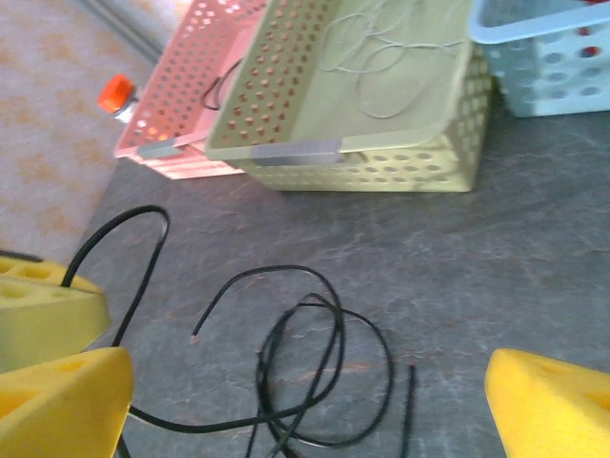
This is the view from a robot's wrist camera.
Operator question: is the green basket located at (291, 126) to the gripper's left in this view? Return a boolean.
True

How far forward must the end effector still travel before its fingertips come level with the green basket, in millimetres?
323 mm.

